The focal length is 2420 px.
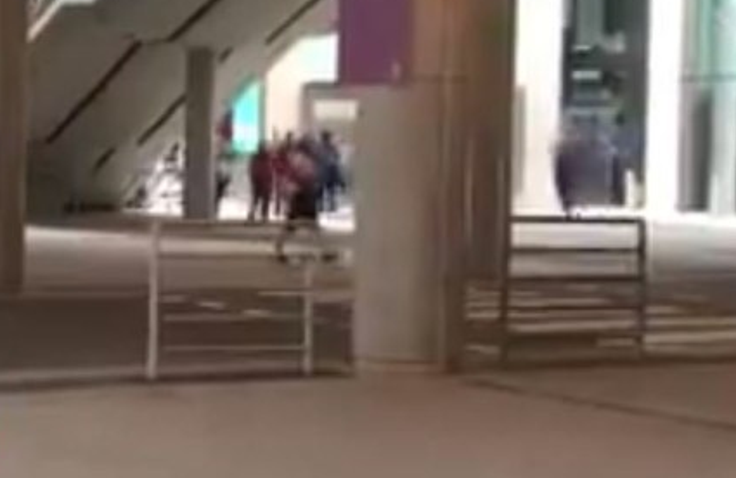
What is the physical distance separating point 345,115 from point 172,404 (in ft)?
34.6

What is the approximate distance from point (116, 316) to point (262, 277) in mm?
5816

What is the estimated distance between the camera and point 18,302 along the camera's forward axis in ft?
80.4

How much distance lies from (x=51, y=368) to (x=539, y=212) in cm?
3836

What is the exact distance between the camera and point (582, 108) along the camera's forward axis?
2230 inches

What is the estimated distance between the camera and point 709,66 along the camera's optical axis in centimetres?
5274

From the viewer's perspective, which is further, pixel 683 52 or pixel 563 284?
pixel 683 52

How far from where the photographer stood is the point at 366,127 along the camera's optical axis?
58.0 feet

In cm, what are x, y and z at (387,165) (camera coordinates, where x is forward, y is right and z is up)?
(1744, 14, 53)

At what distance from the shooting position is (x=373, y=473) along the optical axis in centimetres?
1260

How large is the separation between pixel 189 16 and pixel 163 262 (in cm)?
1580

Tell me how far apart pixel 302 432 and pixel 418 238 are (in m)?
3.45

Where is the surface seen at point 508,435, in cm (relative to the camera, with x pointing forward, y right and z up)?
(1428, 82, -116)

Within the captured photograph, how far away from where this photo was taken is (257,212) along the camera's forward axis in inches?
1931

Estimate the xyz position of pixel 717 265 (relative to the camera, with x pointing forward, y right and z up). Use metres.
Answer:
(33.99, 4.86, -0.37)

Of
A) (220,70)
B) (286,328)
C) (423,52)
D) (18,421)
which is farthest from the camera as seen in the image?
(220,70)

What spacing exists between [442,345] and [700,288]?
452 inches

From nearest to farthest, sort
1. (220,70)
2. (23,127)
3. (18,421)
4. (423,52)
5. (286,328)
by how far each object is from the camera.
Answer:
(18,421) → (423,52) → (286,328) → (23,127) → (220,70)

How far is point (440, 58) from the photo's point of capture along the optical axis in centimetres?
1738

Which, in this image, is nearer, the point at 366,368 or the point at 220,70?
the point at 366,368

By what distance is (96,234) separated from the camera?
40.6m

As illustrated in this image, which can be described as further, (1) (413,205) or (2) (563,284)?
(2) (563,284)

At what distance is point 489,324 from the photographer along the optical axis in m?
21.2
